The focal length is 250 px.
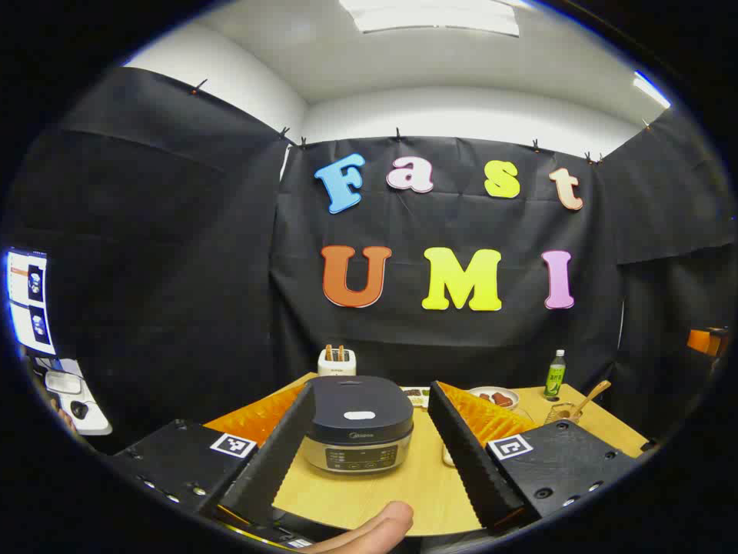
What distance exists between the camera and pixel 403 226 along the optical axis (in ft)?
3.58

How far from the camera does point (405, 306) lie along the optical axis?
3.404ft

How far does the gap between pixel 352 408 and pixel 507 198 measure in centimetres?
116.6

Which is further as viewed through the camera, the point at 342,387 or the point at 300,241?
the point at 300,241

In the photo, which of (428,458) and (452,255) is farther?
(452,255)

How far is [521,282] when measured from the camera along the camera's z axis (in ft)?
3.04

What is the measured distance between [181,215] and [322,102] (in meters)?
2.08

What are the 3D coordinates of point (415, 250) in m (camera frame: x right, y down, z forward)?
(0.205, -0.134, 1.066)

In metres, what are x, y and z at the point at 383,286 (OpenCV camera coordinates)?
(0.062, 0.048, 1.069)

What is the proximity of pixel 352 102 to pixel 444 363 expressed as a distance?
2.47 metres

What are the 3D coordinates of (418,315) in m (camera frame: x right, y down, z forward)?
(0.211, 0.185, 1.020)

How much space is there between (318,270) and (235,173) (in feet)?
2.21

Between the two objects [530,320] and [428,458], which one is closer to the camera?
[428,458]

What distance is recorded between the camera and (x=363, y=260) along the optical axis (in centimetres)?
109.8

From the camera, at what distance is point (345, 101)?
1.78m

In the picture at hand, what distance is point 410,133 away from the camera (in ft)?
3.73

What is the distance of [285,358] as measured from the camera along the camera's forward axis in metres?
1.10

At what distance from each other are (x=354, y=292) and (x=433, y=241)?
0.43 m

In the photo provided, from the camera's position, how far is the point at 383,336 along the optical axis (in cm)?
103.0

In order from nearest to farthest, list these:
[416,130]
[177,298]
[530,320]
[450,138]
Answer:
1. [177,298]
2. [530,320]
3. [450,138]
4. [416,130]

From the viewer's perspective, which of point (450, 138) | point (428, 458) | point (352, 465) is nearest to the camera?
point (352, 465)

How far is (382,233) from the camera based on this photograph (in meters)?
1.10

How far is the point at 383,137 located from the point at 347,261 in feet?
2.67
